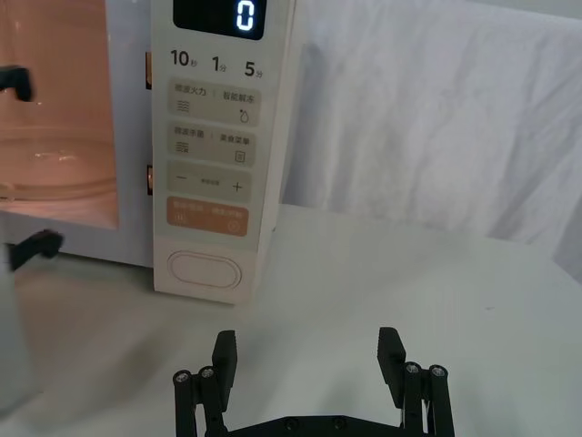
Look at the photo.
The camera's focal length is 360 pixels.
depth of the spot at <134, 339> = 25.5 centimeters
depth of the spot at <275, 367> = 25.4 centimeters
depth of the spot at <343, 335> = 29.5 centimeters
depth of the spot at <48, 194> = 33.3 centimeters
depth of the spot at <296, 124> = 56.1 centimeters
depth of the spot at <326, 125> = 55.8 centimeters
